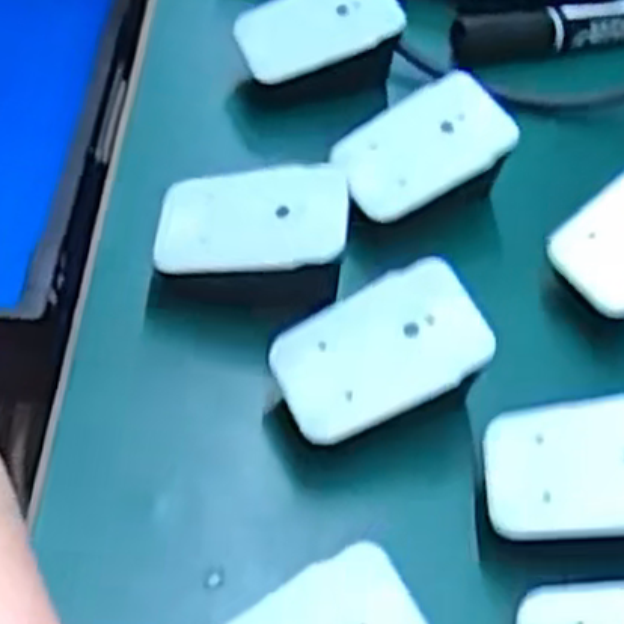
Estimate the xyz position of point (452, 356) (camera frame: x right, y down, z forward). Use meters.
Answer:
(0.046, 0.014, 0.362)

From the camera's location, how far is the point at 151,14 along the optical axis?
552 millimetres

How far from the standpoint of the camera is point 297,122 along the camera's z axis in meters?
0.493

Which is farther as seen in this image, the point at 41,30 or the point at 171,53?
the point at 41,30

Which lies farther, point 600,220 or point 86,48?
point 86,48

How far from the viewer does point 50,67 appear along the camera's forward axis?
100.5 centimetres

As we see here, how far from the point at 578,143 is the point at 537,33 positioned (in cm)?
6.3

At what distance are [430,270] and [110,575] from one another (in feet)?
0.461

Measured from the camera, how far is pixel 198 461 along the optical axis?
1.243ft

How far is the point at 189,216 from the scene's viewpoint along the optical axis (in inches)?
15.81

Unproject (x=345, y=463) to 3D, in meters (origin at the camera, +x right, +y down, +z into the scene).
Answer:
(0.012, 0.051, 0.383)

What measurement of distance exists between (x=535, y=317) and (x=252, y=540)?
14.2cm

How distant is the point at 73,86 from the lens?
3.342ft

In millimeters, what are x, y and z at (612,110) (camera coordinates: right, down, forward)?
(136, -91, 485)

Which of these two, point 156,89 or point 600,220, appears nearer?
point 600,220

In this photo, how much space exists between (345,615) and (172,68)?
314mm

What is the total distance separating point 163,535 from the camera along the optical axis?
1.197 feet

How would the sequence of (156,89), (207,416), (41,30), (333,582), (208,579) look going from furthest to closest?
(41,30), (156,89), (207,416), (208,579), (333,582)

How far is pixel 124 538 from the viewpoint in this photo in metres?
0.367

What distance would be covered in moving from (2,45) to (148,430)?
70.4cm

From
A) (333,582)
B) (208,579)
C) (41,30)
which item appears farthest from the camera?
(41,30)

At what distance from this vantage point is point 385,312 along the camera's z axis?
0.371 metres

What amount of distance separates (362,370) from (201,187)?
3.84 inches
